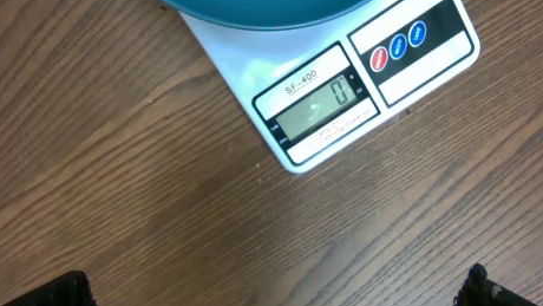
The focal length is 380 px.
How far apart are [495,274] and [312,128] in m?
0.19

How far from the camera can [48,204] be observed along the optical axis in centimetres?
28.3

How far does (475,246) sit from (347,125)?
141 mm

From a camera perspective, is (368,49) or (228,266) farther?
(228,266)

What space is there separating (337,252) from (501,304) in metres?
0.21

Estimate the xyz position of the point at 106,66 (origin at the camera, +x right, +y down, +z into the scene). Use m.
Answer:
(-0.114, -0.060, 0.268)

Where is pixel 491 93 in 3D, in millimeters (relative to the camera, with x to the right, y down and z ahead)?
(157, -42, 268)

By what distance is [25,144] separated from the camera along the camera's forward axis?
0.28 metres

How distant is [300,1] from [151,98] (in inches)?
4.87

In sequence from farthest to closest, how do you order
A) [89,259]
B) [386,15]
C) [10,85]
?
[89,259] → [10,85] → [386,15]

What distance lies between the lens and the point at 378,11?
9.39 inches

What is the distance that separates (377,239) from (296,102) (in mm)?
122

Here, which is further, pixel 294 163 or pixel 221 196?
pixel 221 196

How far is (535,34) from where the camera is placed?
261mm

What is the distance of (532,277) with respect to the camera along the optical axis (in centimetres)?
29.1

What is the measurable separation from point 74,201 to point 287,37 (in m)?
0.19

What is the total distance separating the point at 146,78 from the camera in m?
0.27

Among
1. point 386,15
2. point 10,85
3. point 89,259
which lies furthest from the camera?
point 89,259

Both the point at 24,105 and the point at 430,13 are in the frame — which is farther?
the point at 24,105

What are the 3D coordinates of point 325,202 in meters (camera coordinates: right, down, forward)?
(0.040, 0.037, 0.282)

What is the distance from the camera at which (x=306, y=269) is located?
0.29 metres

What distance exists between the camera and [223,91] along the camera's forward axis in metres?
0.27

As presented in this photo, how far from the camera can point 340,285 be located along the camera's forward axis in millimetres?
293
